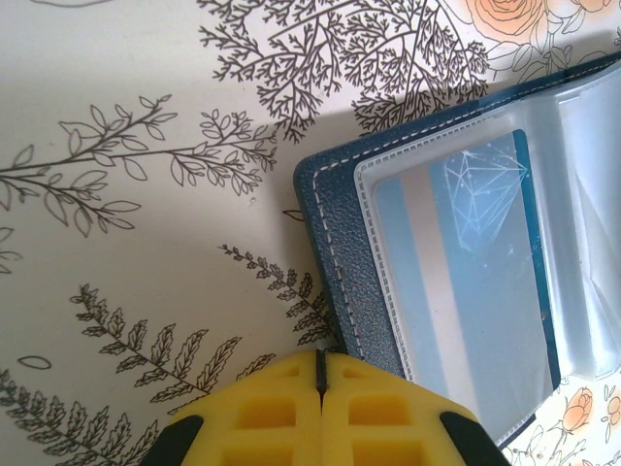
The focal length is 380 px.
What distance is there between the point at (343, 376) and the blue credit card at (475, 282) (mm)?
46mm.
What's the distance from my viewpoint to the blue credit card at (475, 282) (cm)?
10.0cm.
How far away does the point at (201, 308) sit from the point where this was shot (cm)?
8.2cm.
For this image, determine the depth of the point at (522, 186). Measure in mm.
104mm.
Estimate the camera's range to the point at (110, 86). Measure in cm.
7.0cm.
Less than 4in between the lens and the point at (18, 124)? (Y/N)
Y.
